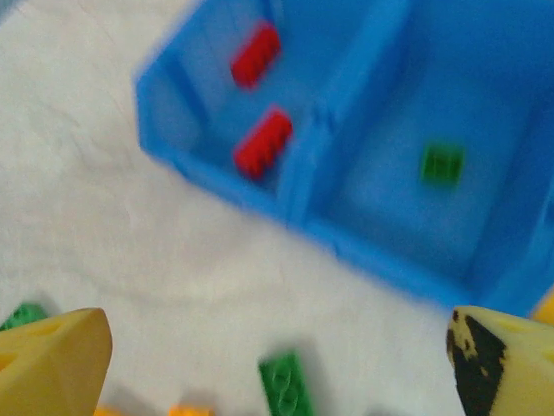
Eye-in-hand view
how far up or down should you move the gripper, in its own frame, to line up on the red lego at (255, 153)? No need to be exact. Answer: 6 cm down
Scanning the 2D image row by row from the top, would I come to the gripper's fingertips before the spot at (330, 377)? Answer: yes
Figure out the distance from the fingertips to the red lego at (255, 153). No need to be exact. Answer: roughly 27 cm
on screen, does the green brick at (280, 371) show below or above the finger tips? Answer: below
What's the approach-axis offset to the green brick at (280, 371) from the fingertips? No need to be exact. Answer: roughly 13 cm
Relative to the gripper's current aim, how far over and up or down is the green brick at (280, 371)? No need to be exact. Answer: 0 cm to the right, 19 cm down
